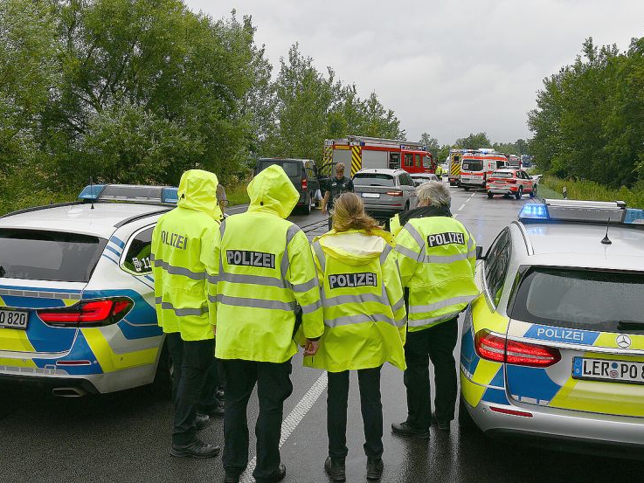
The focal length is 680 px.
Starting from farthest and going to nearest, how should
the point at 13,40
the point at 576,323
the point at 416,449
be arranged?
the point at 13,40, the point at 416,449, the point at 576,323

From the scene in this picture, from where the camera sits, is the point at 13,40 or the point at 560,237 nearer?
the point at 560,237

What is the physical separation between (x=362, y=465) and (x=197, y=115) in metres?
27.5

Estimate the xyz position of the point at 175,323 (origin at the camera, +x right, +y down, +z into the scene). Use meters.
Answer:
(-0.97, 0.55, 4.60)

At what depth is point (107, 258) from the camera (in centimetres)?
506

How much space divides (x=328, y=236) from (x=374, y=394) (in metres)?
1.04

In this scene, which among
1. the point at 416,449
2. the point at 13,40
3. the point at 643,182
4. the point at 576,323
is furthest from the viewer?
the point at 643,182

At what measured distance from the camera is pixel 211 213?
4.75 meters

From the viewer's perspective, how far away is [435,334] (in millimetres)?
4981

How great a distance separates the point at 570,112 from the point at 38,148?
3034 centimetres

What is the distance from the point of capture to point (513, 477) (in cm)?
430

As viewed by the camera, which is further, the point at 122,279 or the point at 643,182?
the point at 643,182

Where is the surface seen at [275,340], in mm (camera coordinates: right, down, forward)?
(-261, 562, 3910)

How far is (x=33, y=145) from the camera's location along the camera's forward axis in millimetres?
21249

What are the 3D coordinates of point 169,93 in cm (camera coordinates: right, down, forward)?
(-668, -651, 3042)

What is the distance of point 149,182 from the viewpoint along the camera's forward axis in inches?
1137

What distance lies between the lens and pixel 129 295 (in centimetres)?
500

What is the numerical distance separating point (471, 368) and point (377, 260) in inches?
36.2

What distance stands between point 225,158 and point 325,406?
92.6ft

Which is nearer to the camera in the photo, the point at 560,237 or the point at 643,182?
the point at 560,237

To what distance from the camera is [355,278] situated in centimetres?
410

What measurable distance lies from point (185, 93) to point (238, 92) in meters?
3.17

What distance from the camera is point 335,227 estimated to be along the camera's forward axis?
4.18 meters
